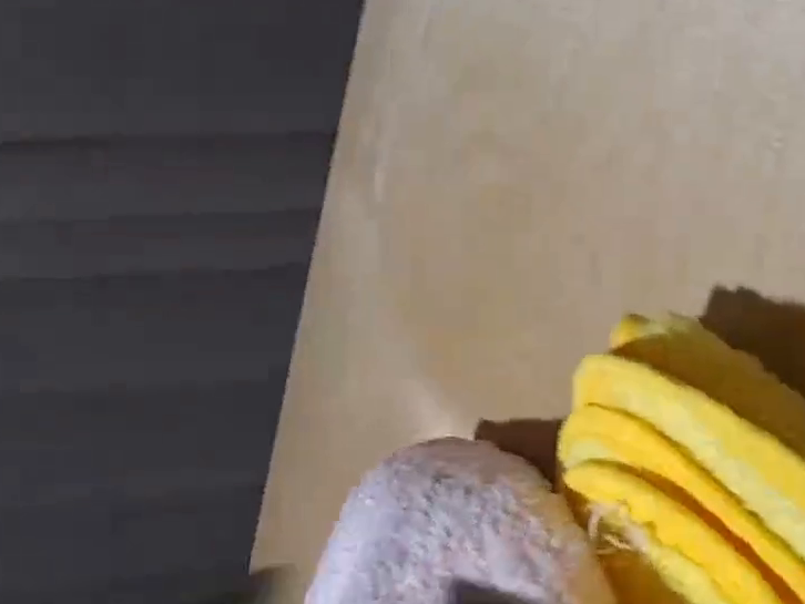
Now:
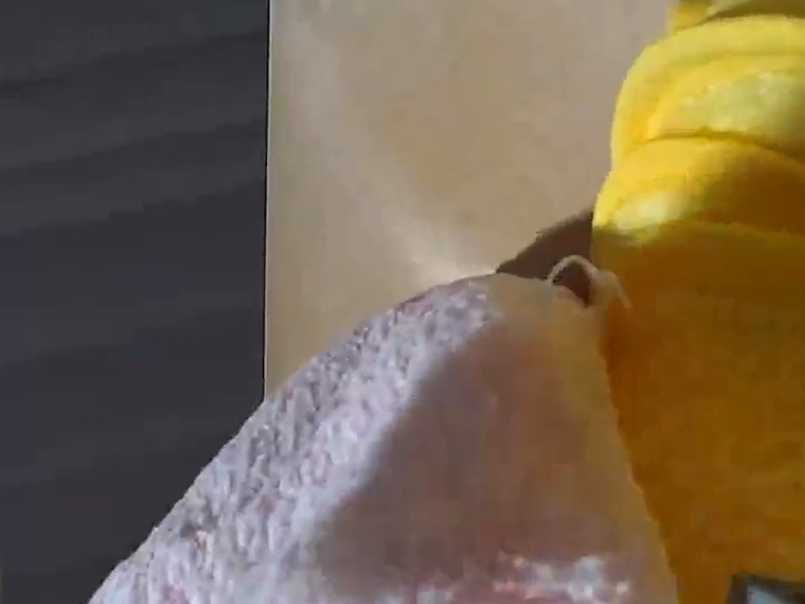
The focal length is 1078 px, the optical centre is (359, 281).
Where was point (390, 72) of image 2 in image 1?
[417, 261]
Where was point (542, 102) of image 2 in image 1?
[529, 324]
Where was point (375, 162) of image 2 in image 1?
[392, 324]
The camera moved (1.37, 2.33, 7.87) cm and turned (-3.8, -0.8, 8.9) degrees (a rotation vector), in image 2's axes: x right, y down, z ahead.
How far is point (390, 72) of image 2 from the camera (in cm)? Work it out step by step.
Match in image 1: (417, 261)
Lens distortion: small
Corrected for the turn = (417, 261) rotated by (3.8, 0.8, -8.9) degrees = (423, 180)
Shift in y = 180 - 72 = 108 px
Pixels from centre = 180 - 281 = -101 px
Depth = (focal length × move down - pixels from centre × move ahead) / shift = (1078 × 2.33 - (-101) × 7.87) / 108 = (2511.74 - (-794.87)) / 108 = 3306.61 / 108 = 30.6 cm
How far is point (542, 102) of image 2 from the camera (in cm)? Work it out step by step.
Match in image 1: (529, 324)
Lens distortion: small
Corrected for the turn = (529, 324) rotated by (3.8, 0.8, -8.9) degrees = (544, 225)
Shift in y = 225 - 102 = 123 px
Pixels from centre = 225 - 281 = -56 px
Depth = (focal length × move down - pixels from centre × move ahead) / shift = (1078 × 2.33 - (-56) × 7.87) / 123 = (2511.74 - (-440.72)) / 123 = 2952.46 / 123 = 24.0 cm
